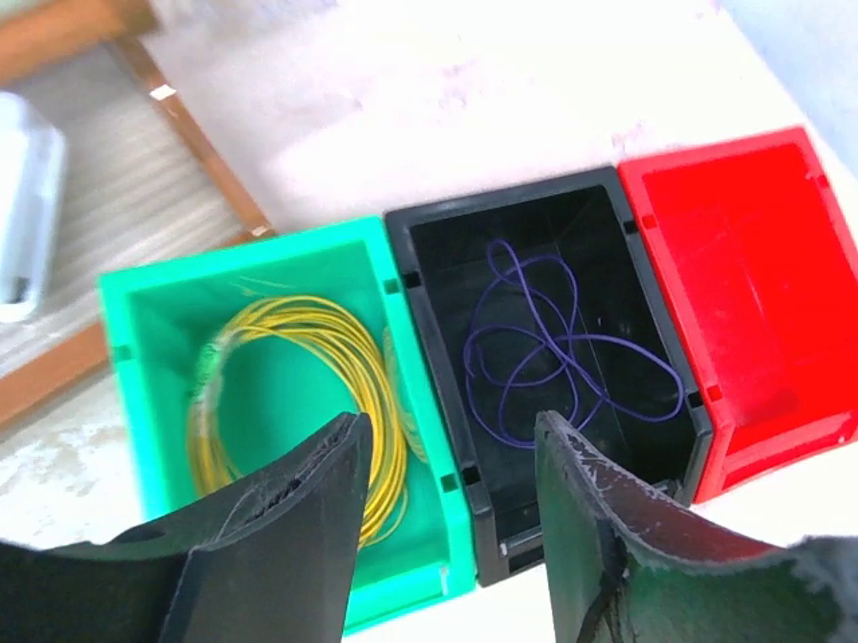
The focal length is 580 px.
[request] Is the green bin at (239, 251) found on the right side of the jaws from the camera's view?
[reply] No
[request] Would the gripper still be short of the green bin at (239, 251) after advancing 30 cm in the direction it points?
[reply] No
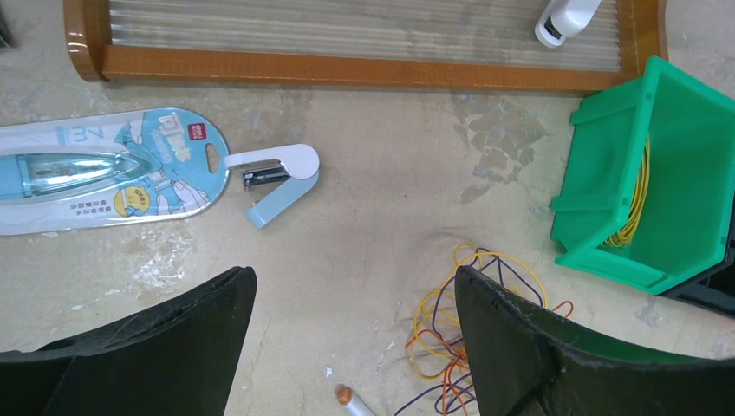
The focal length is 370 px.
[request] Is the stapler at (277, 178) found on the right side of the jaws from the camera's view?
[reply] No
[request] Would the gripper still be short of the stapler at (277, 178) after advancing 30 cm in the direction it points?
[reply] No
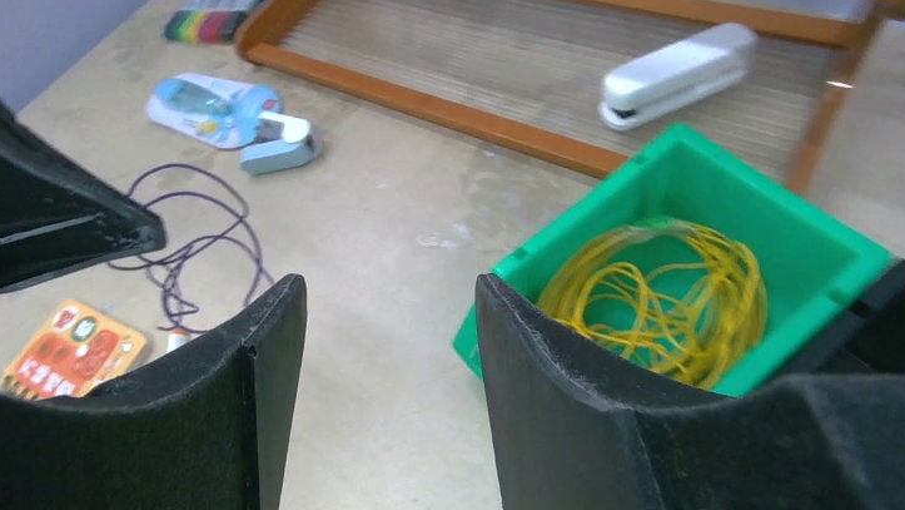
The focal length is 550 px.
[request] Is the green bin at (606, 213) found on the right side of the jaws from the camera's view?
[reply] Yes
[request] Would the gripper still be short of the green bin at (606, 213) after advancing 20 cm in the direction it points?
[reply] No
